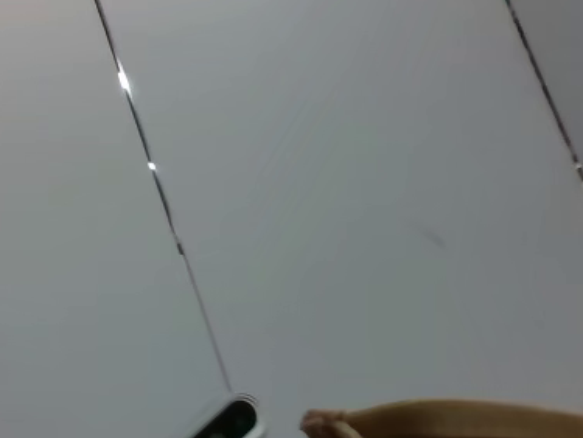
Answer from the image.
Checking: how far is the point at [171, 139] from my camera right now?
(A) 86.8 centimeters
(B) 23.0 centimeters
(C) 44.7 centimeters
A
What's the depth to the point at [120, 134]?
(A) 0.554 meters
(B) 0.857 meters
B
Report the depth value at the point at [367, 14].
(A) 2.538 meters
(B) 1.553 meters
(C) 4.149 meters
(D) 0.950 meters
D
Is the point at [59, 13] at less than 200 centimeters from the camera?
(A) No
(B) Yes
B
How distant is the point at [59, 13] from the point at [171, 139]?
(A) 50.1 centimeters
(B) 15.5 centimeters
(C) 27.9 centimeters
B
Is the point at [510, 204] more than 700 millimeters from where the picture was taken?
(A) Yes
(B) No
A
